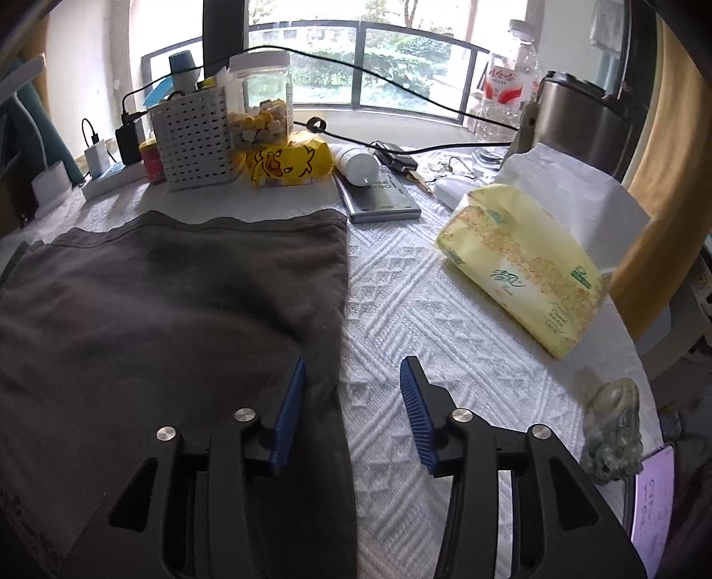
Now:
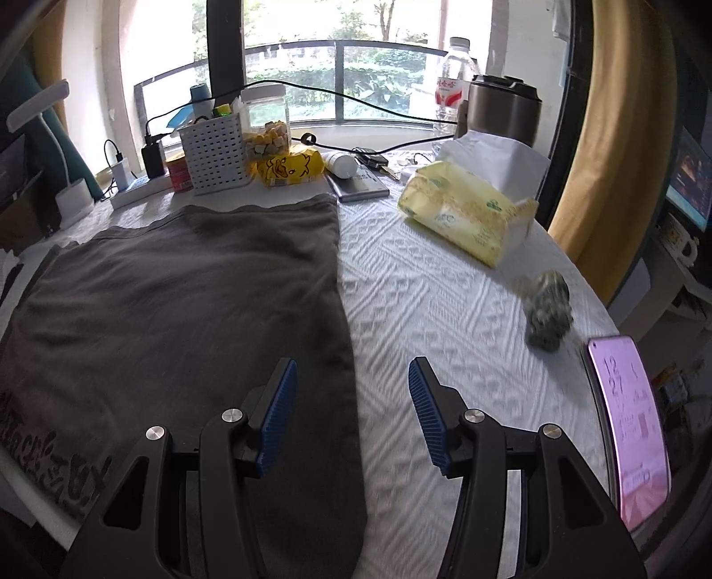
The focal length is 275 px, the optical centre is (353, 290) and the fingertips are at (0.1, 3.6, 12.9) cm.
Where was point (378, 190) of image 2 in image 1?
[407, 210]
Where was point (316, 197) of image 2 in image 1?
[318, 215]
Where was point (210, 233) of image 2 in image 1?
[164, 265]
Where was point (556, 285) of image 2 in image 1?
[633, 408]
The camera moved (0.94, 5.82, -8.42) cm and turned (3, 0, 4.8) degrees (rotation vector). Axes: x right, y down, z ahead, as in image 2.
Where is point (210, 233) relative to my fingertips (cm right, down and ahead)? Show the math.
Same point in image 1: (164, 265)
Lens distortion: too large to triangulate
Depth by eye ≈ 24.2 cm
Right of the camera ≈ -14.1 cm
Down from the camera ≈ -5.7 cm
From the fingertips = (right, down, depth) - fingertips = (-14.1, -5.7, 24.2) - (0.1, 3.6, 12.9) = (-14.2, -9.3, 11.3) cm
Between the fingers? no
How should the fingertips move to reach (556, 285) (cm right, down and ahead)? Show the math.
Same point in image 1: (633, 408)
Lens distortion: too large to triangulate
Depth by eye ≈ 15.6 cm
Right of the camera ≈ 14.4 cm
Down from the camera ≈ -0.4 cm
From the fingertips = (right, down, depth) - fingertips = (14.4, -0.4, 15.6) - (0.1, 3.6, 12.9) = (14.3, -4.0, 2.7) cm
Between the fingers? no
